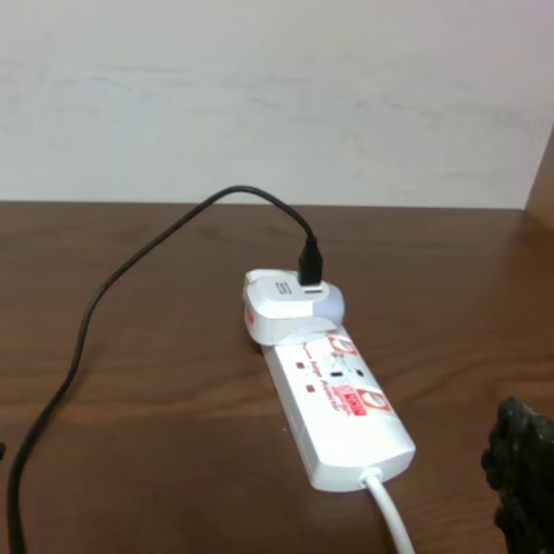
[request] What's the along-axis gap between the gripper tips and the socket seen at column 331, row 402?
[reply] Around 179 millimeters forward.
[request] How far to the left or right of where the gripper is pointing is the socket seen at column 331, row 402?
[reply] Around 65 millimeters to the right.
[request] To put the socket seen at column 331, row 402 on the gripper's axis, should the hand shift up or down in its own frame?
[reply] Shift down.
